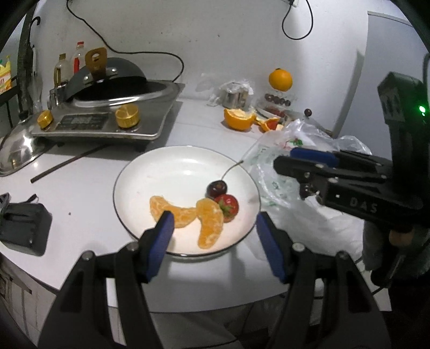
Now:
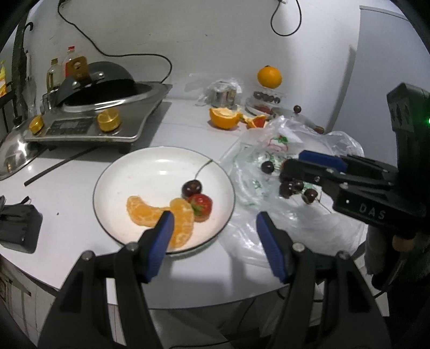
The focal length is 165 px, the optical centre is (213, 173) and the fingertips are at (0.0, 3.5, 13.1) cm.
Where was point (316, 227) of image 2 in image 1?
[330, 228]
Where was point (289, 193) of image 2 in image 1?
[305, 194]
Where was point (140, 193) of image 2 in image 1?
[163, 193]
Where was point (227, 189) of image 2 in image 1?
[250, 190]
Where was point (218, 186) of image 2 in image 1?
[241, 187]
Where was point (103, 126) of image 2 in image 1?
[121, 122]
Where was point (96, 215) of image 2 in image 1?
[118, 216]
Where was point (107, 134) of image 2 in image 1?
[125, 130]
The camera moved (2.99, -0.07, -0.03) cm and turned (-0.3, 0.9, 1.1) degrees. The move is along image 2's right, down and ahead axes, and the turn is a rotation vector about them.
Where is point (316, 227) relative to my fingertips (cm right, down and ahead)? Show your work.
Match in image 1: (330, 228)
Lens distortion: too large to triangulate
Depth by eye ≈ 22.1 cm
Right of the camera ≈ 16.8 cm
Down from the camera ≈ 8.9 cm
Offset = (right, down, depth) - fingertips = (16.8, 8.9, 22.1) - (0.0, 3.5, 13.1) = (16.8, 5.4, 9.0) cm
Between the fingers? no
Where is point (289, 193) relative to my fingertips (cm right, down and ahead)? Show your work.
Match in image 1: (305, 194)
Lens distortion: too large to triangulate
Depth by eye ≈ 25.9 cm
Right of the camera ≈ 12.9 cm
Down from the camera ≈ 3.4 cm
Offset = (right, down, depth) - fingertips = (12.9, 3.4, 25.9) - (0.0, 3.5, 13.1) = (12.9, -0.1, 12.8) cm
Between the fingers? no
